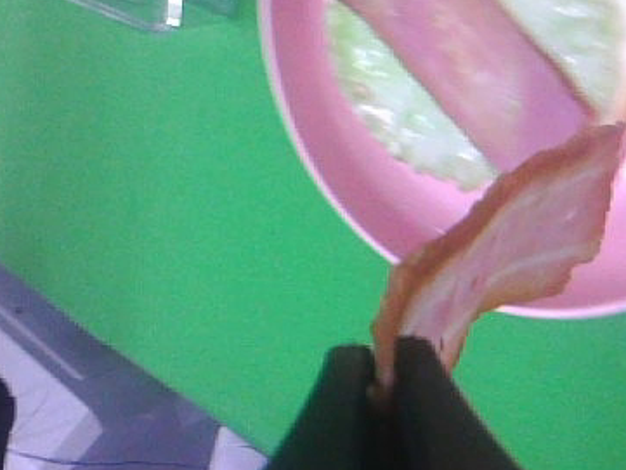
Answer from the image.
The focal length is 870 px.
* **sensor-to-surface at x=151, y=177 distance (mm):** 457
* **farther item, the surface at x=63, y=162 vs the surface at x=96, y=377:** surface at x=96, y=377
* **camera depth of the surface at x=245, y=19 (mm):** 396
* **depth of the surface at x=243, y=356 (mm):** 444
* **Distance (the surface at x=245, y=19, the surface at x=63, y=162) (mm):** 160
